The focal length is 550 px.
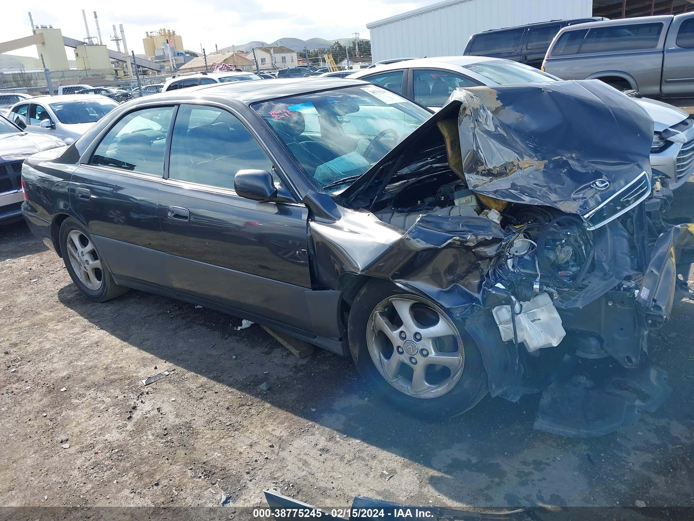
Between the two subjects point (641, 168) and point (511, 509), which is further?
point (641, 168)

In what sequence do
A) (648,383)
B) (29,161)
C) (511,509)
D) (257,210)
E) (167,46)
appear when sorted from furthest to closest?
(167,46) → (29,161) → (257,210) → (648,383) → (511,509)

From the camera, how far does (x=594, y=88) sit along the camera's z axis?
3.49 m

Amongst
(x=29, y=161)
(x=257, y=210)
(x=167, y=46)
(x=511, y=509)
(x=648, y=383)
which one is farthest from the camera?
(x=167, y=46)

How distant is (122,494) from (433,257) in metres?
1.94

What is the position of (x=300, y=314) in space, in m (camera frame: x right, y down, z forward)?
(-0.28, 0.32, 3.30)

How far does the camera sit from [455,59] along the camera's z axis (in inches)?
279

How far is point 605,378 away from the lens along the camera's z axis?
9.49 ft

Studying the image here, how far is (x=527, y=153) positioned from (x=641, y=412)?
1.45m

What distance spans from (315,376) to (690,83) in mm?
9910

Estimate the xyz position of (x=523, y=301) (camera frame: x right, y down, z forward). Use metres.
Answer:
(0.85, 0.19, 2.64)

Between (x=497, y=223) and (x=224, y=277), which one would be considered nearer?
(x=497, y=223)

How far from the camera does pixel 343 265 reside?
2939 millimetres

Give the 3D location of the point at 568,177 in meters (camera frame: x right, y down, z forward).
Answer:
(1.13, -0.43, 2.80)

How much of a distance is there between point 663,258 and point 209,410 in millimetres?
2660

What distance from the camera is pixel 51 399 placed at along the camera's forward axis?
11.9 feet

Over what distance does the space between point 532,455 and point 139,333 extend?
10.2 ft

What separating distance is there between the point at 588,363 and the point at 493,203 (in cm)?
102

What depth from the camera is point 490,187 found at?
284 cm

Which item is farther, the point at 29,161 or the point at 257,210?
the point at 29,161

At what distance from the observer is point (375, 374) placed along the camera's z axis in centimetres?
307

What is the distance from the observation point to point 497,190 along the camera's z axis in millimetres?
2826

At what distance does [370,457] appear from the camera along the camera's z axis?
108 inches
